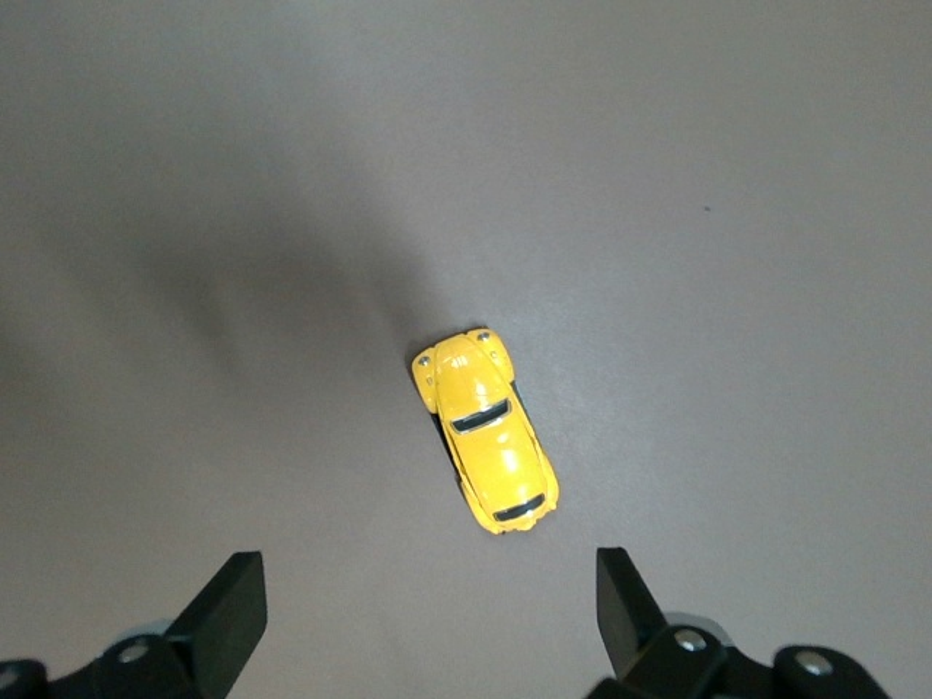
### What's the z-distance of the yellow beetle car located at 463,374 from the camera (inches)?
~10.5 inches

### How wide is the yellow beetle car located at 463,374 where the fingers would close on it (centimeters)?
~4.1 centimeters

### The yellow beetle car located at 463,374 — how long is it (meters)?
~0.103 meters

